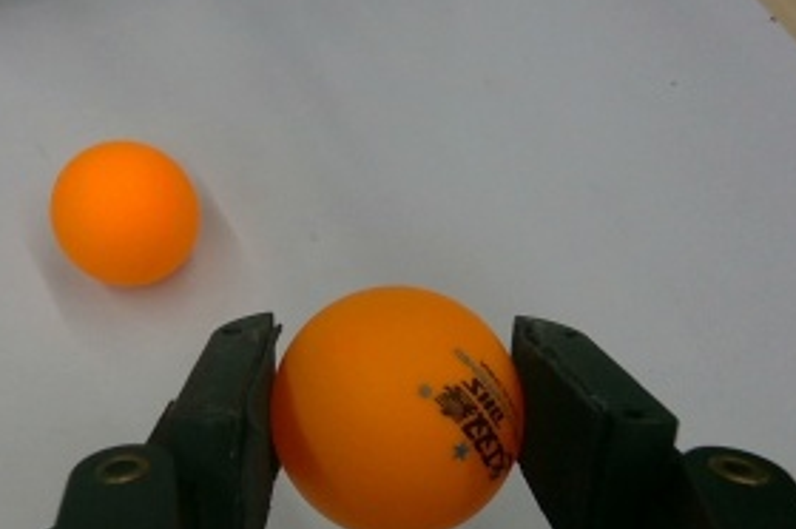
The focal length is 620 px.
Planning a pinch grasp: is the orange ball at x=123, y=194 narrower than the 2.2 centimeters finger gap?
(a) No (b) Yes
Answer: (a) No
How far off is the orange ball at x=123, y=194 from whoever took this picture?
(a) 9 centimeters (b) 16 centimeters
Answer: (b) 16 centimeters
